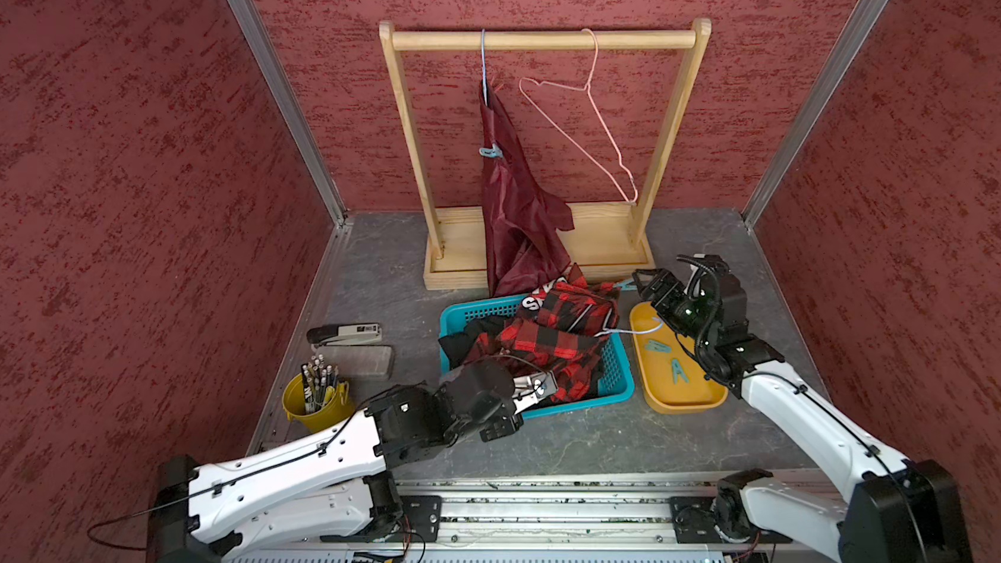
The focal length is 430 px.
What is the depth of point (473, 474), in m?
0.81
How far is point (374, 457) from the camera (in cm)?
47.5
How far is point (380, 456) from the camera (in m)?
0.48
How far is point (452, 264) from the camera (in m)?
1.11
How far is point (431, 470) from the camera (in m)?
0.81
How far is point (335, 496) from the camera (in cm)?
59.8
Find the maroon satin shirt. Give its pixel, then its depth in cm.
(523, 251), 95.7 cm
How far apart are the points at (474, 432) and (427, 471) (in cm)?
29.6
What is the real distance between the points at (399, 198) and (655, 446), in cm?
90.3
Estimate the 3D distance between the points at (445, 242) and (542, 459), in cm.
59.5
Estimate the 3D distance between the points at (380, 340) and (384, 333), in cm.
2.0
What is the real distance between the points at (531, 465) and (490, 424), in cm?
27.2
